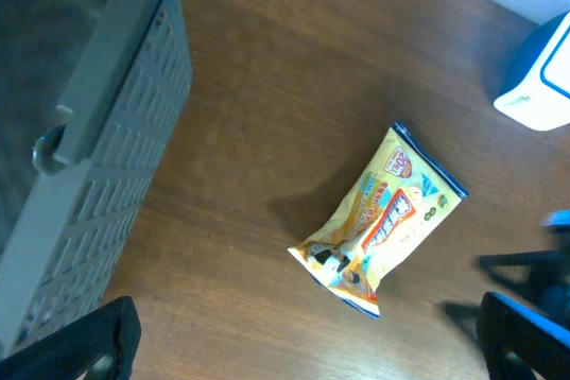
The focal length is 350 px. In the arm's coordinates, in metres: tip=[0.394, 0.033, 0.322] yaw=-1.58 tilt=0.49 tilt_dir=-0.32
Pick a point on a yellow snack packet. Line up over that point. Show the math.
Yellow snack packet: pixel (406, 194)
Where the gripper would land: (267, 221)
Gap right in the picture ≈ 0.163 m
Gap up in the picture ≈ 0.035 m
Picture right, in the arm's axes = (cos(yaw), sin(yaw)) = (cos(-1.58), sin(-1.58)) = (-0.009, -1.000)
Picture up, in the arm's axes = (-sin(yaw), cos(yaw)) = (1.000, -0.009)
Move = gap right × picture right + gap up × picture up = 0.163 × (-0.009, -1.000) + 0.035 × (1.000, -0.009) = (0.034, -0.163) m
Goal = tip + move = (0.394, 0.033) + (0.034, -0.163) = (0.428, -0.130) m
Distance to move = √(0.034² + (-0.163)²) = 0.167 m
Lined up to begin with (within 0.02 m)? 0.167 ≥ 0.02, so no
